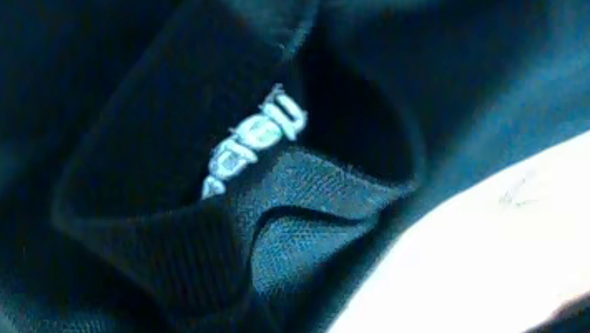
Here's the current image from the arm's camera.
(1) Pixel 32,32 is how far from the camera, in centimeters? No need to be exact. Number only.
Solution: 16
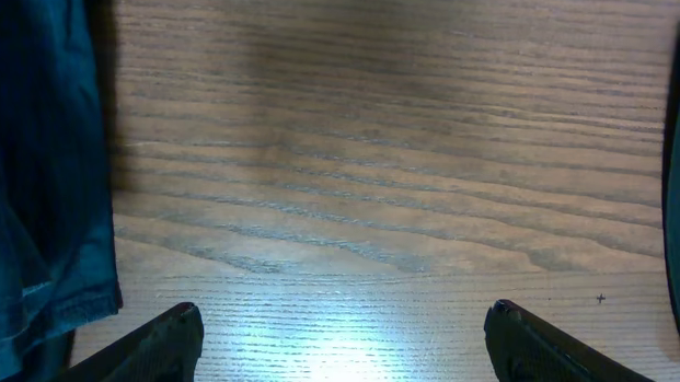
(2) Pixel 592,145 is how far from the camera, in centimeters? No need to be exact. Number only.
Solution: 21
